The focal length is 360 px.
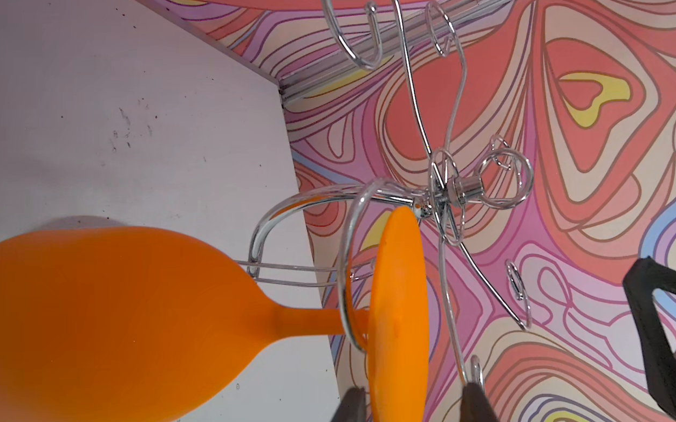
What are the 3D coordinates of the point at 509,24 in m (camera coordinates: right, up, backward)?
(0.305, 0.310, -0.589)

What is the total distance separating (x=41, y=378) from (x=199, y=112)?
44.2 cm

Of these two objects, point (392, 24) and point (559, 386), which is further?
point (392, 24)

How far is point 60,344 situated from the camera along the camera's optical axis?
0.456 ft

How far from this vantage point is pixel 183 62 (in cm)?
53.9

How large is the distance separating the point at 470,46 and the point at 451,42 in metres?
0.037

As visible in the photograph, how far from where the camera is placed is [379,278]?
9.8 centimetres

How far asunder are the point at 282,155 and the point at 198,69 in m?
0.183

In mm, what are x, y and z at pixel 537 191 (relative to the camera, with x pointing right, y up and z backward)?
(329, 30, -543)

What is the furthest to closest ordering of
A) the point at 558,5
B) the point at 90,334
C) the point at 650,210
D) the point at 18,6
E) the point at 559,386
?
the point at 558,5, the point at 559,386, the point at 650,210, the point at 18,6, the point at 90,334

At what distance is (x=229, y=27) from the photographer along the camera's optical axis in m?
0.618

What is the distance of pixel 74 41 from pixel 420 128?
0.455m

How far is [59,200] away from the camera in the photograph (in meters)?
0.365

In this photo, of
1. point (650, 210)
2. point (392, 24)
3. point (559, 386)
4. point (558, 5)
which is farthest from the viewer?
point (392, 24)

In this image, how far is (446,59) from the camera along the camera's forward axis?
2.104ft

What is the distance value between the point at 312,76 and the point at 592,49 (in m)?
0.517

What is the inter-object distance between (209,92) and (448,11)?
0.423 metres

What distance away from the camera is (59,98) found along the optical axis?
38.9 centimetres

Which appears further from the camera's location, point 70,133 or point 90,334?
point 70,133

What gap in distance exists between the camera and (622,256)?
18.74 inches

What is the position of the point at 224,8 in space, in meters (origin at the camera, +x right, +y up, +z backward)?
(-0.163, 0.286, -0.583)

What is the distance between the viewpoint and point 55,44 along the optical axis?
15.80 inches

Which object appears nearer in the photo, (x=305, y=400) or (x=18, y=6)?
(x=18, y=6)
